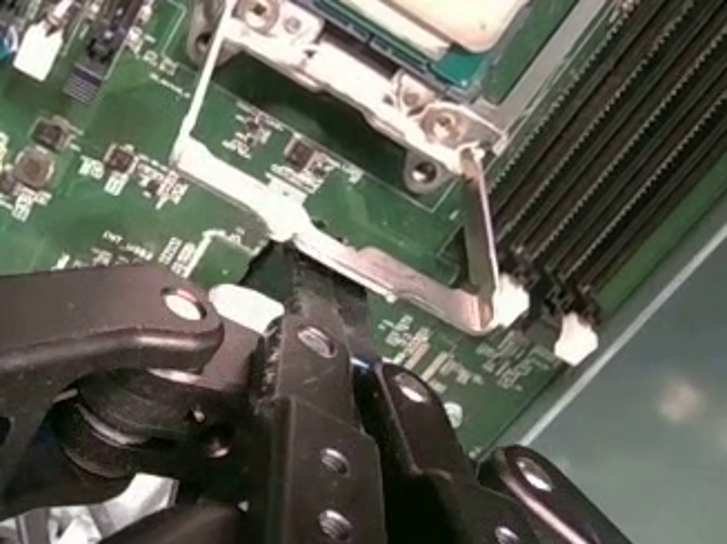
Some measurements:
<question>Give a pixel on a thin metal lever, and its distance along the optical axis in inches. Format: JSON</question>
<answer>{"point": [492, 238], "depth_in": 7.9}</answer>
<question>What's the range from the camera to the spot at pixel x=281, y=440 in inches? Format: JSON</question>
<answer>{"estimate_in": 3.6}</answer>
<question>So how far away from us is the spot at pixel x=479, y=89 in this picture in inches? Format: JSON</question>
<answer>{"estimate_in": 7.7}</answer>
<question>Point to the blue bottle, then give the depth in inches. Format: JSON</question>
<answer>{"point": null, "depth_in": null}</answer>
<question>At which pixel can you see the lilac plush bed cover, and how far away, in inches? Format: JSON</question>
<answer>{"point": null, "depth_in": null}</answer>
